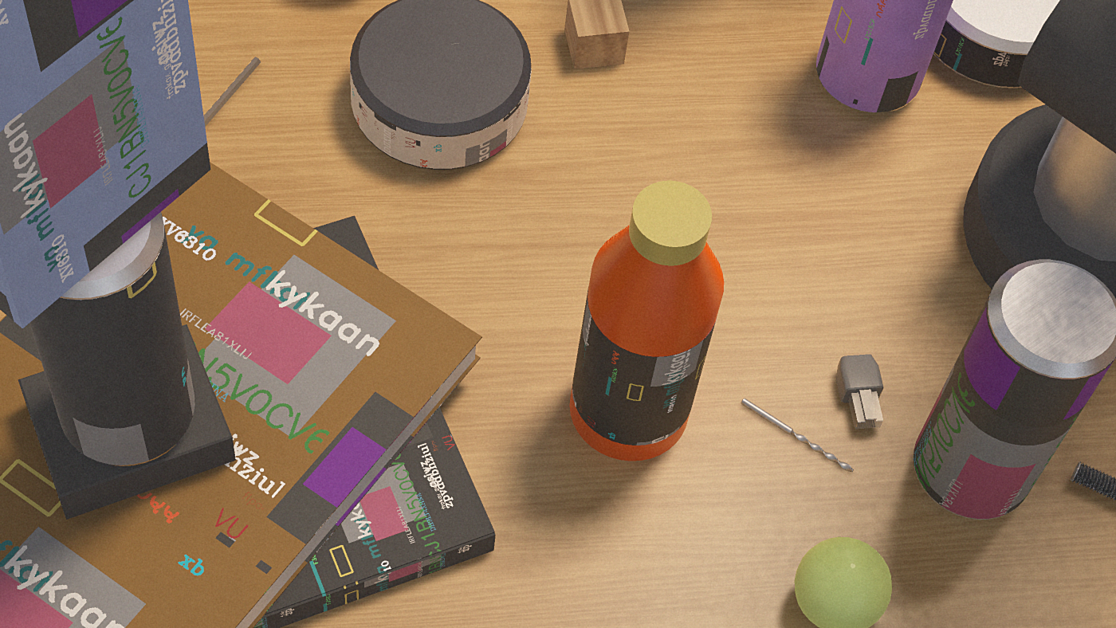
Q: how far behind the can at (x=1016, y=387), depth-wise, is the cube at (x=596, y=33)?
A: 18.9 cm
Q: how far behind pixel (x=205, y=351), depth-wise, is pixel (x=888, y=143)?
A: 12.8 cm
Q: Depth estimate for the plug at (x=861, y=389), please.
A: 86.5 cm
